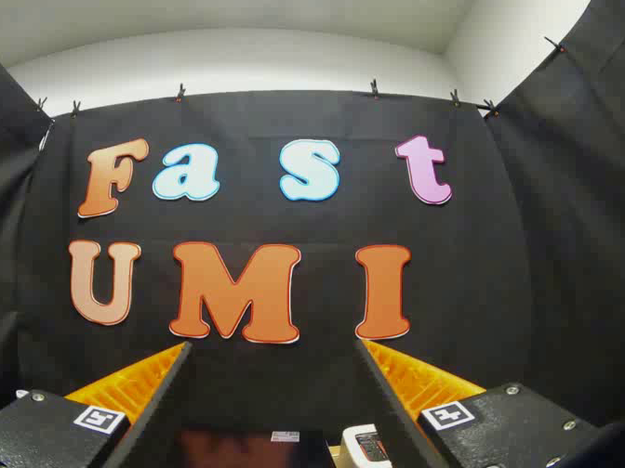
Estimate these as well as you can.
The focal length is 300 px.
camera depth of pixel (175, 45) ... 1.86 m
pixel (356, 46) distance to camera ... 2.21 m
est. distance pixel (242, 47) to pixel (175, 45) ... 0.58 m
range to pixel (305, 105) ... 1.05 m
